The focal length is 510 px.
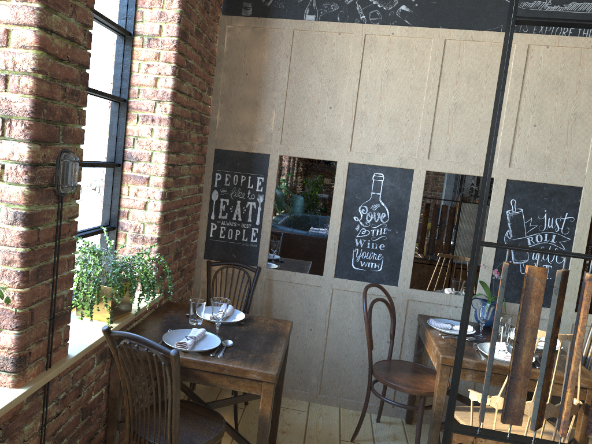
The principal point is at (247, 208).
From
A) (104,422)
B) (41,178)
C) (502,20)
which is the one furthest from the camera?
(502,20)

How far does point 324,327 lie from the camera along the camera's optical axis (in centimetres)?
342

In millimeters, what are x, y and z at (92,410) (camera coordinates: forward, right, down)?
(2156, -653, 852)

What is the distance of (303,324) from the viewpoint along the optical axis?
3.45m

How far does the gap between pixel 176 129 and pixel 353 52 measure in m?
1.28

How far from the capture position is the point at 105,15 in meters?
2.44

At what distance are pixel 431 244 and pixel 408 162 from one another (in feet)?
1.78

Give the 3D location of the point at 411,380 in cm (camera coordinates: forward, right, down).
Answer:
(291, 94, 98)

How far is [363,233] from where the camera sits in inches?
131

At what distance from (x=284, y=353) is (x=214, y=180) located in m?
1.45

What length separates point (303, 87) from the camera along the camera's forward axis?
3.33m

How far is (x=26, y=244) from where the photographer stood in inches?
60.7

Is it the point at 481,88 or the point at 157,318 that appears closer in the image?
the point at 157,318

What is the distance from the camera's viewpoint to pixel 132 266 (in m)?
2.34

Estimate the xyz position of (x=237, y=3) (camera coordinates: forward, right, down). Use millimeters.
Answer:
(3377, -68, -1360)

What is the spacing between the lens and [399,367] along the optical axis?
308cm

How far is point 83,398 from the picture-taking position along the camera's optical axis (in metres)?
2.05

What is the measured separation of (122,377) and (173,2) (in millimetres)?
1839

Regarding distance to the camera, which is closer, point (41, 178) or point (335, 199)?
point (41, 178)

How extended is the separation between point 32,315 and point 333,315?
2223 mm

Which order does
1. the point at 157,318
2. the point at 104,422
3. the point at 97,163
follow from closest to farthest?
the point at 104,422, the point at 97,163, the point at 157,318

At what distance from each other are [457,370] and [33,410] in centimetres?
137
